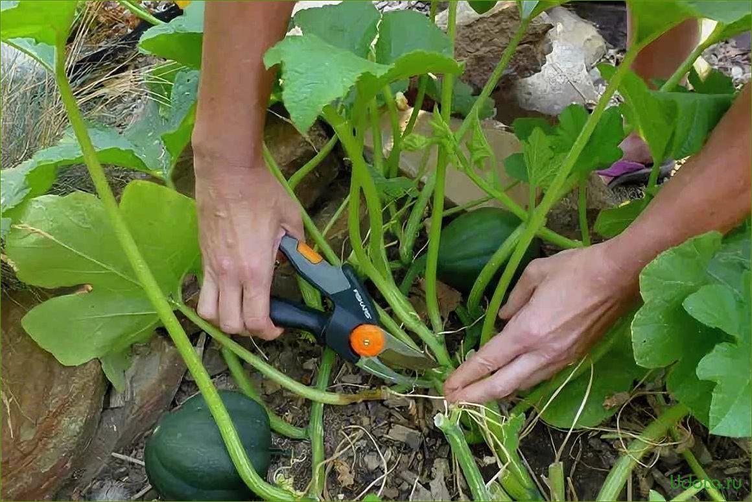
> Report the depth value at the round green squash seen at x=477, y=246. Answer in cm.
Estimated at 115.9 centimetres.
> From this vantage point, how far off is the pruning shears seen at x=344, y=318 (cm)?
About 105.3 centimetres.
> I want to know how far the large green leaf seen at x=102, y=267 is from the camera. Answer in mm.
Close to 1040 millimetres.
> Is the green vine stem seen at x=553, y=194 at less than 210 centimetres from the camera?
Yes
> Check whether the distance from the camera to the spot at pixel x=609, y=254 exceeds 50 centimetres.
Yes
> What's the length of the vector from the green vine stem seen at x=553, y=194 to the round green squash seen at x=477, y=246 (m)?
About 0.172 metres, straight-line.
